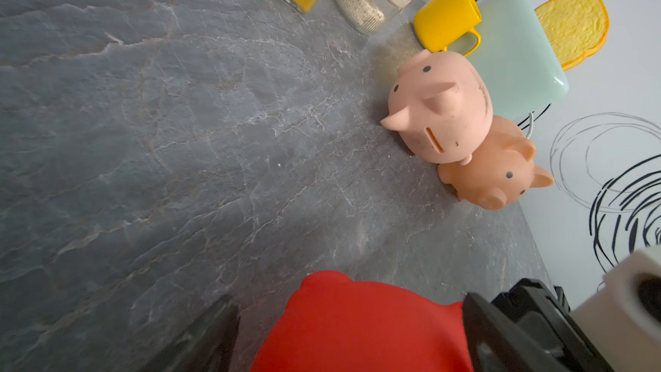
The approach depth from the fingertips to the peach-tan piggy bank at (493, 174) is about 7 inches.
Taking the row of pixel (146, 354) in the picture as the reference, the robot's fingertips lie above it.
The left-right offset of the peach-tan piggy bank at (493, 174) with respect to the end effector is 7 inches right.
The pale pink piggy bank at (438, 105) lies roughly 7 inches from the fingertips.
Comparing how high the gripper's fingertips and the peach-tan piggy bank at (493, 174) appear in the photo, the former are lower.
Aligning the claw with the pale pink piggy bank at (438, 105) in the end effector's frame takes 3 inches right and 1 inch up.
